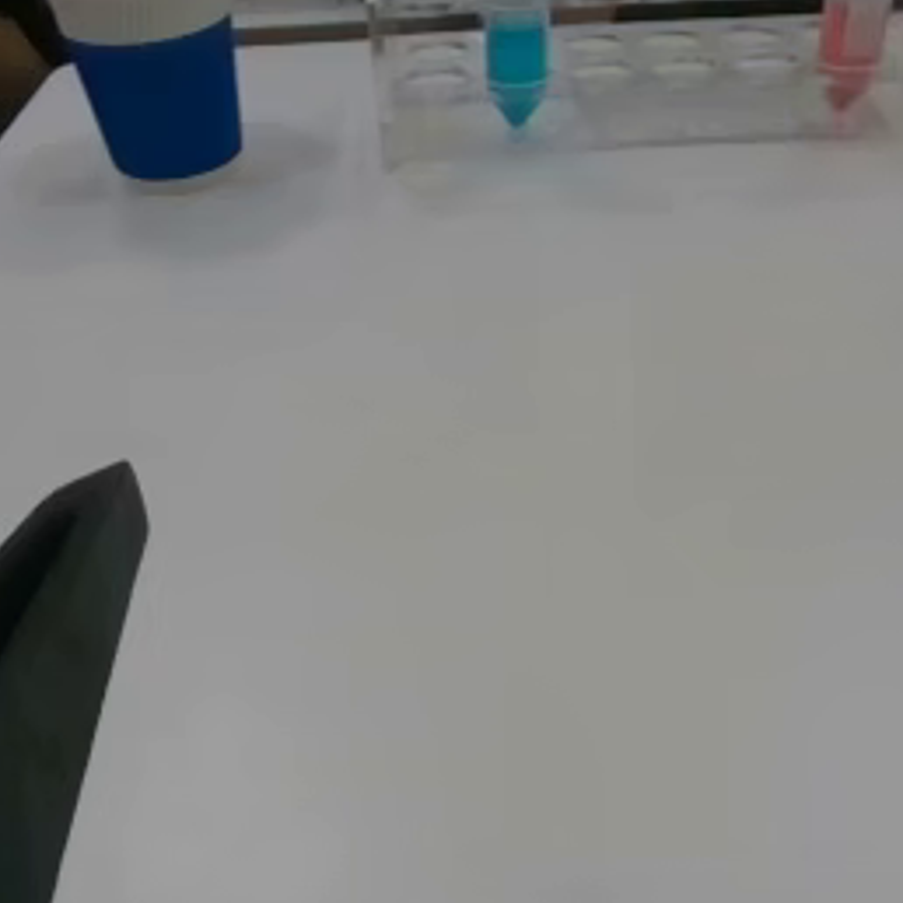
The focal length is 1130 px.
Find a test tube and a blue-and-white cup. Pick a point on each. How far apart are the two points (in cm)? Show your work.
Test tube: at (859, 47), depth: about 49.0 cm
Blue-and-white cup: at (180, 89), depth: about 46.9 cm
Offset in the image plane: about 29.1 cm
Depth offset = 49.0 - 46.9 = 2.1 cm
Total distance = sqrt(offset in the image plane^2 + depth offset^2) = sqrt(29.1^2 + 2.1^2) = 29.2 cm
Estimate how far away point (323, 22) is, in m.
1.968
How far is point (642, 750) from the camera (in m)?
0.270
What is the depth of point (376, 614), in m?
0.307
